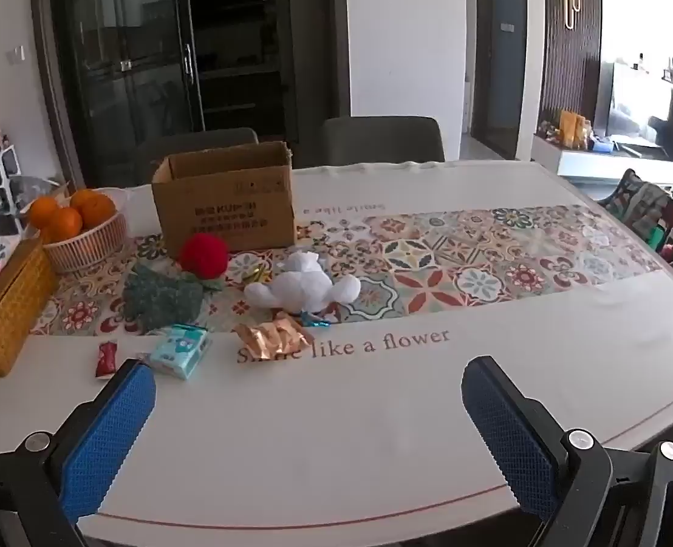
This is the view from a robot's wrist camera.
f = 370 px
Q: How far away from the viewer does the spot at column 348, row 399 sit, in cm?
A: 40 cm
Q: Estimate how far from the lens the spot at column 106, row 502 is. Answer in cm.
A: 28 cm
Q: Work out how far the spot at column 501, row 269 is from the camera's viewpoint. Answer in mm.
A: 592 mm
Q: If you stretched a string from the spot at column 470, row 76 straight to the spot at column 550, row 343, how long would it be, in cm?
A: 398 cm
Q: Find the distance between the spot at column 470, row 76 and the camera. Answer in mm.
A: 3519 mm
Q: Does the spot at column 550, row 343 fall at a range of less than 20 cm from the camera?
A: no
